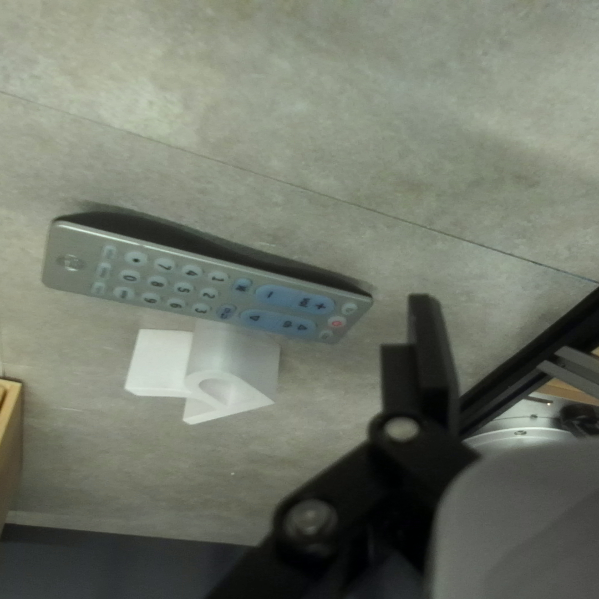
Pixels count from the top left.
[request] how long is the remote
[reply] approx. 15.0 centimetres
